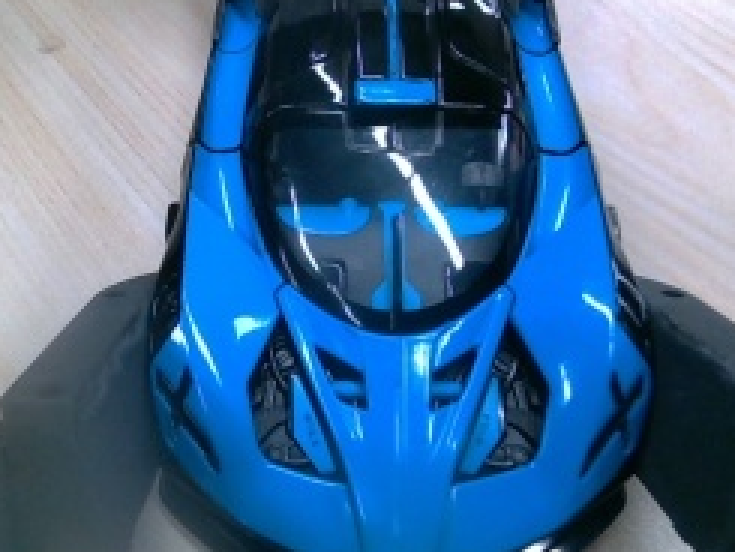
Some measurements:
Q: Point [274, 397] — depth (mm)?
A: 85 mm.
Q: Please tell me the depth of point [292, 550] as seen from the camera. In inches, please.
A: 3.2 in.
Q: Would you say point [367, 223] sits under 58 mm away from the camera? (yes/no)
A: No.
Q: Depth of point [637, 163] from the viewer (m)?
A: 0.134 m.
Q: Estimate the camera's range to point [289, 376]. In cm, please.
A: 8.6 cm.
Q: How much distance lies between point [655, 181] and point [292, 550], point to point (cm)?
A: 9.9 cm.
